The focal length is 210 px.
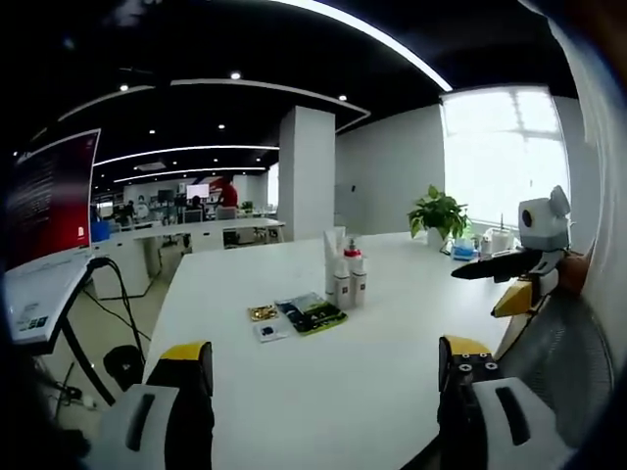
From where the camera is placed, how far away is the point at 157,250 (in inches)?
99.34

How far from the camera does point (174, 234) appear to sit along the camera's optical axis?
6.213 ft

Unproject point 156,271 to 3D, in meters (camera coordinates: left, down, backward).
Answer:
(2.500, 0.361, -2.349)

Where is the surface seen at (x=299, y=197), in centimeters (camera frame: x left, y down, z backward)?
(33.3, -70.7, -284.2)

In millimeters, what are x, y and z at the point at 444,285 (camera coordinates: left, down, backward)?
(-380, 118, -563)

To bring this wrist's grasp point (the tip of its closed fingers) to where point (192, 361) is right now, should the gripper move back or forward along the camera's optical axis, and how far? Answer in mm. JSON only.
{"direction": "back", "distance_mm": 51}

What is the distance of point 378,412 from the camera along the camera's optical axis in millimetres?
184

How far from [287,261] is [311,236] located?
2253 mm

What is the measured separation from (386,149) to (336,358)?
3.248 m

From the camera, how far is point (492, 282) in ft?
1.789

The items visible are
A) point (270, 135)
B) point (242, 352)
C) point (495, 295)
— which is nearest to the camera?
point (242, 352)

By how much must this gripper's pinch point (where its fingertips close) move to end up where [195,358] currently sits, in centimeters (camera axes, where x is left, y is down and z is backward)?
(6.0, 0.4, 4.8)

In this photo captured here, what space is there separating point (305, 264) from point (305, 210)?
2226 mm

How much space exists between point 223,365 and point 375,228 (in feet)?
10.508

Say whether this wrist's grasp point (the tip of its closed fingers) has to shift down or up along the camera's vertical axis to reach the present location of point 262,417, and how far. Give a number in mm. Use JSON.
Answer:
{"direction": "down", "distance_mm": 149}

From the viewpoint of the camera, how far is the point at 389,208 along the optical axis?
9.845 feet

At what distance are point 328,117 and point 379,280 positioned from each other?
3.004 meters

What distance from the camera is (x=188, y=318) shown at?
366 millimetres

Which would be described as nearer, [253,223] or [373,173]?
[253,223]

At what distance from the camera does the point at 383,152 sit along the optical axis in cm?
293.8

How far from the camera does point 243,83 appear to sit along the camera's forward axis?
189.4cm

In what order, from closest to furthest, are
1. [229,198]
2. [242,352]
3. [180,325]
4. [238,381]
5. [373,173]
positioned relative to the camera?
[238,381], [242,352], [180,325], [373,173], [229,198]

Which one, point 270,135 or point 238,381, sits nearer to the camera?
point 238,381

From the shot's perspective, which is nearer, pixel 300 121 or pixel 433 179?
pixel 433 179

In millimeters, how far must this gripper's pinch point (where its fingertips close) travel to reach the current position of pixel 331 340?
246

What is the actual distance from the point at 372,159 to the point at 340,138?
3.426 feet

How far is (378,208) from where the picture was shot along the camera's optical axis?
10.390ft
